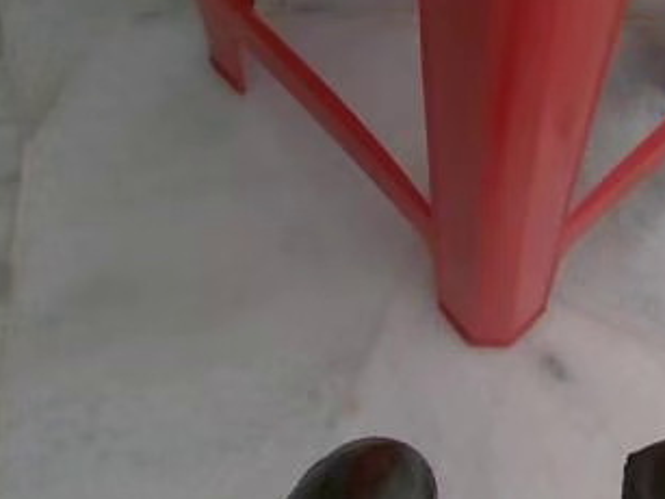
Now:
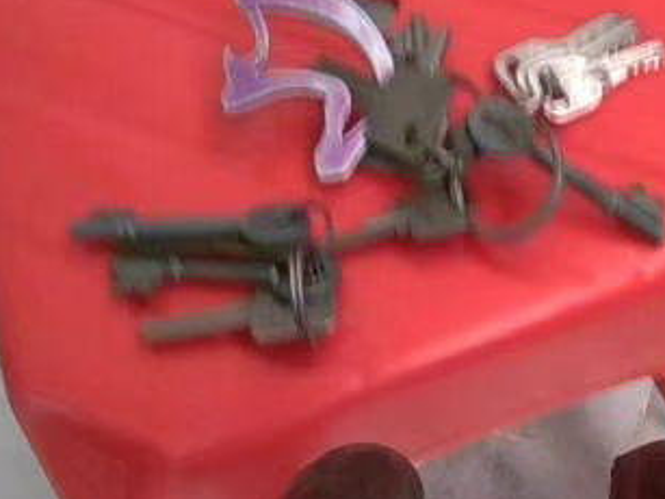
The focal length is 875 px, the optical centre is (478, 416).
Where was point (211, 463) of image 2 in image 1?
out of view
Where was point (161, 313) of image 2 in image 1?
out of view
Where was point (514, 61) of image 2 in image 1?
out of view
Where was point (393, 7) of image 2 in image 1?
out of view
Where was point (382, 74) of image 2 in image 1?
out of view
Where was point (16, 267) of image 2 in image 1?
out of view
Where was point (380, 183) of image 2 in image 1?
out of view
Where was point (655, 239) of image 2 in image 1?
out of view
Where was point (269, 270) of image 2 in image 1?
out of view
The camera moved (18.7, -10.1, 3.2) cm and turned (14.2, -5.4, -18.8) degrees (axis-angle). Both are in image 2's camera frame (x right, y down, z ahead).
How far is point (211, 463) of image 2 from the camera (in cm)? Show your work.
Match in image 1: out of view, so can't triangulate
Estimated depth: about 22.5 cm
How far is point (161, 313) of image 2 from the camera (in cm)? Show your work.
Match in image 1: out of view, so can't triangulate
Estimated depth: about 23.9 cm
